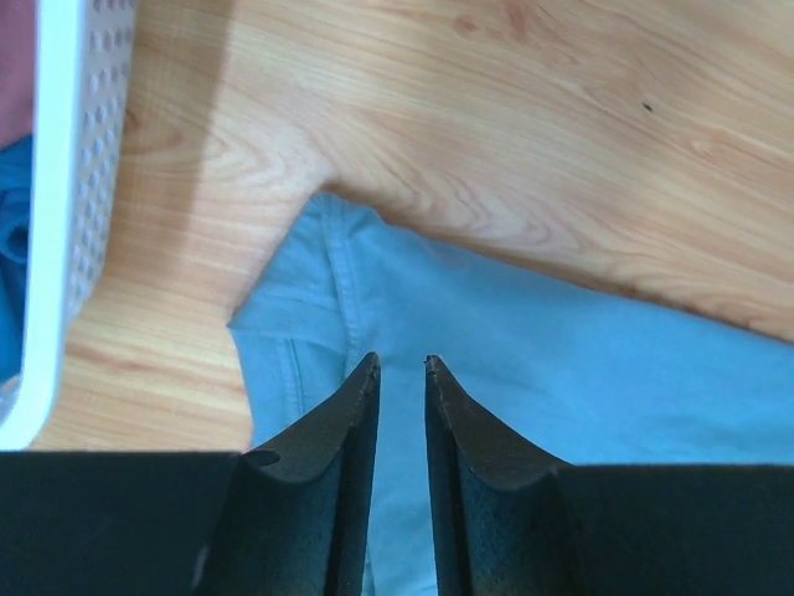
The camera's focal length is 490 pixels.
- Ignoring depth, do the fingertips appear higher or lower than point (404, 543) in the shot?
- Higher
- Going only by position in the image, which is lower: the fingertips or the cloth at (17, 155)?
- The fingertips
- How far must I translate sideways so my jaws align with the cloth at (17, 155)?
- 133 millimeters to the left
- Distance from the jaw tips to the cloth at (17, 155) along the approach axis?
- About 64 millimeters
